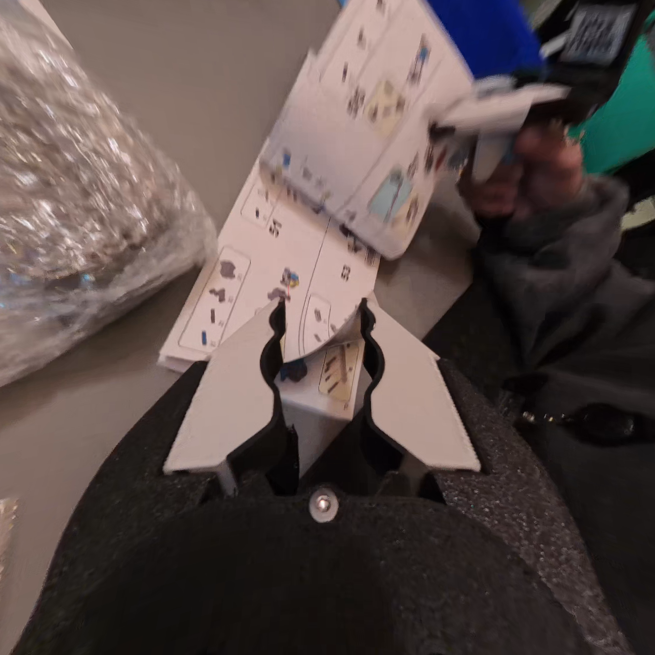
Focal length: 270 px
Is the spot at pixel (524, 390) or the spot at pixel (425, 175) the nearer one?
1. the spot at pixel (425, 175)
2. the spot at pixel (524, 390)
1.
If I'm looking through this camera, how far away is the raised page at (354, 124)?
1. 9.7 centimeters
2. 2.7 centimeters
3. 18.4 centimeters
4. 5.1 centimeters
3.
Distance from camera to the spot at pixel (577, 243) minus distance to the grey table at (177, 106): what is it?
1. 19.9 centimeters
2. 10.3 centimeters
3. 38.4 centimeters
2.
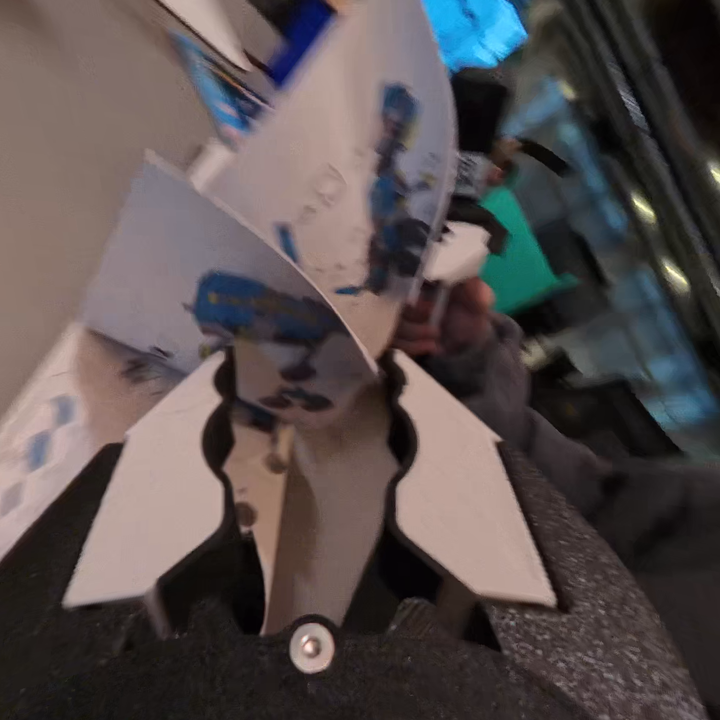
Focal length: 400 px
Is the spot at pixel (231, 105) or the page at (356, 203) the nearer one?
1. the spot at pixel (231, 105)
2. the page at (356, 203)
2.
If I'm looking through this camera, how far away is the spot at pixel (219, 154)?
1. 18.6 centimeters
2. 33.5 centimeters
2.
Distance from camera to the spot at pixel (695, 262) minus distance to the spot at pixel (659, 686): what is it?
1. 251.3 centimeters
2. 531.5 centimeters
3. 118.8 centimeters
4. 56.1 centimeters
2.
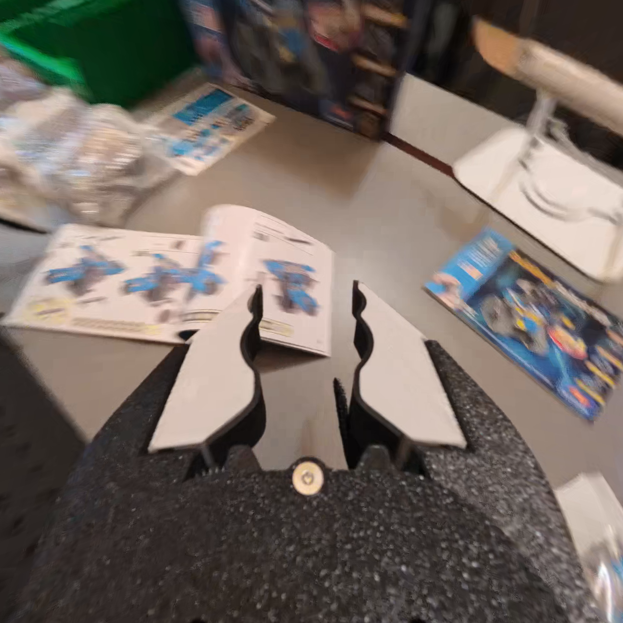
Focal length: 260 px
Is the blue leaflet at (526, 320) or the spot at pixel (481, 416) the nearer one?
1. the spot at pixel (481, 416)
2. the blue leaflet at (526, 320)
1.
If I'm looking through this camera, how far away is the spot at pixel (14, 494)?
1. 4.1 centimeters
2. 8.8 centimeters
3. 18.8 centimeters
3.
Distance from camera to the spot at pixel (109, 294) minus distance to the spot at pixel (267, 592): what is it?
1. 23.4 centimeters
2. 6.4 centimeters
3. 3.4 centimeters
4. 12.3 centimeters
1.
